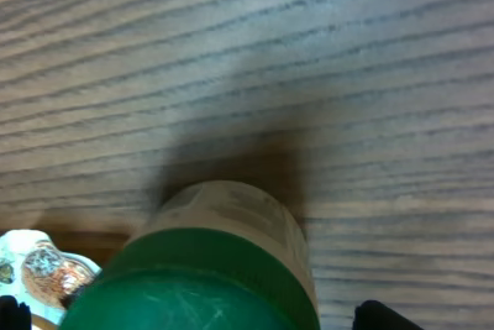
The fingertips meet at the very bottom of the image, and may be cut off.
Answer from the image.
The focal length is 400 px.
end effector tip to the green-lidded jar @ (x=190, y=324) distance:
0.012 meters
